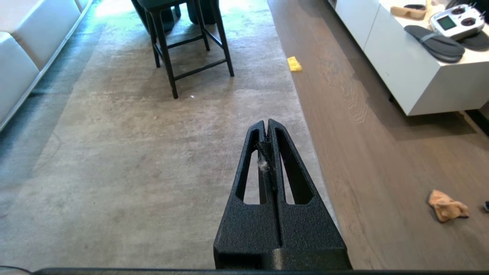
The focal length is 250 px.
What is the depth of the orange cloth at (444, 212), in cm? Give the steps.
True size ≈ 10.5 cm
Opposite edges: (440, 221), (452, 199)
Size in pixels = √((452 − 440)² + (221 − 199)²) = 25 px
Depth = focal length × true size / size in pixels = 250 × 10.5 / 25 = 105.0 cm
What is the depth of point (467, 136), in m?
1.27
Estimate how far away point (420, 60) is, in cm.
108.9
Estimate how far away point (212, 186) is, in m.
1.14
